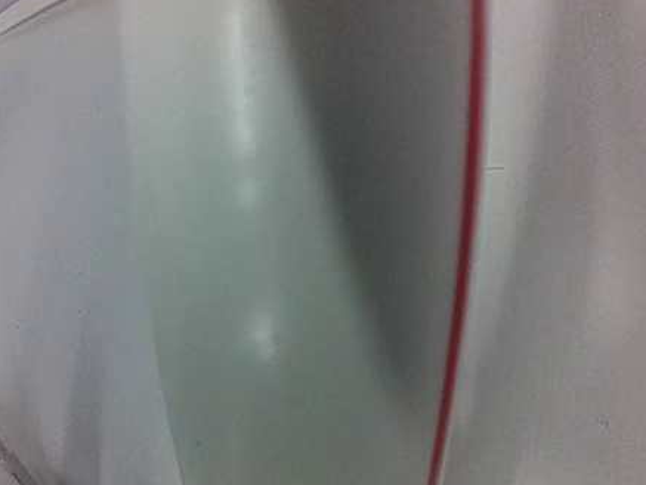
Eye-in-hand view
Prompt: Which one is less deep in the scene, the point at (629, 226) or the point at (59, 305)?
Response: The point at (629, 226)

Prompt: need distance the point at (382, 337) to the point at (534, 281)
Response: About 5.5 centimetres

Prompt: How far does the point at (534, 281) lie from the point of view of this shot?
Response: About 14.9 centimetres

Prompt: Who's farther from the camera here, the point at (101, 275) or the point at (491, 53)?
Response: The point at (101, 275)

